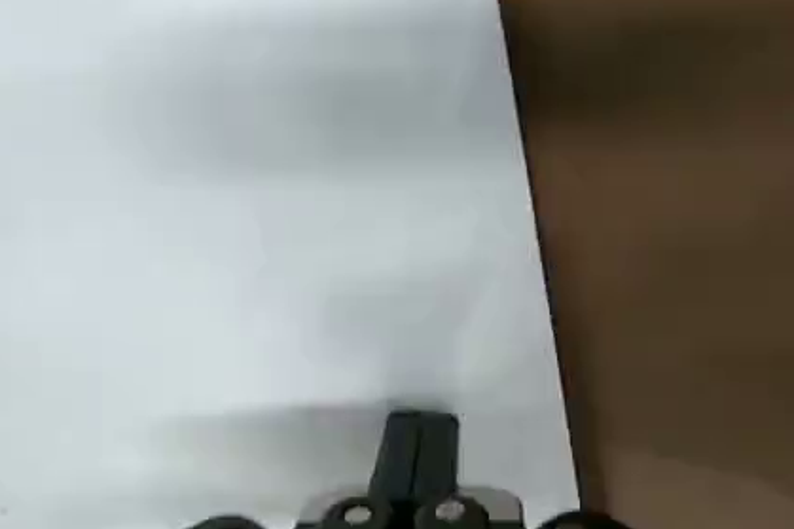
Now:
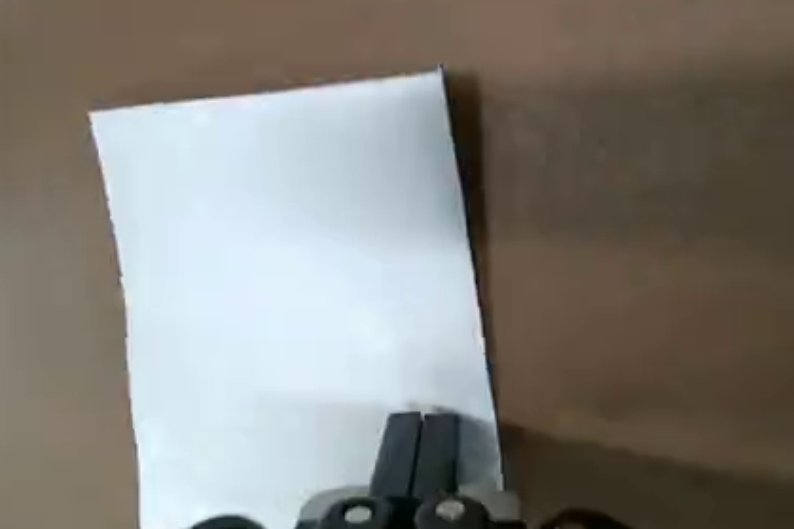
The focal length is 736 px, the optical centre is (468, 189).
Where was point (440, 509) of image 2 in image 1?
on the gripper
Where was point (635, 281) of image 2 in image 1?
out of view
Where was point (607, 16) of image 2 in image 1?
out of view
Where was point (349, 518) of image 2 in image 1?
on the gripper
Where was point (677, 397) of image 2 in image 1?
out of view
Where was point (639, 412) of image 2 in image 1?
out of view
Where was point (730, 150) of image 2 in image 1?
out of view
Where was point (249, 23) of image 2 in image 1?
out of view
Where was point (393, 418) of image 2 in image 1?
on the gripper
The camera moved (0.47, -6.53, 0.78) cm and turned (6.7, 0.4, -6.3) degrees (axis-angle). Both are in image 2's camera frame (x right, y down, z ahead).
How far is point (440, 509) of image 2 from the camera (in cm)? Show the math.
Same point in image 1: it moves with the camera, so can't triangulate
Estimated depth ≈ 10.9 cm
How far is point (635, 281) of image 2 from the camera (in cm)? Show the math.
Same point in image 1: out of view, so can't triangulate
Estimated depth ≈ 13.0 cm
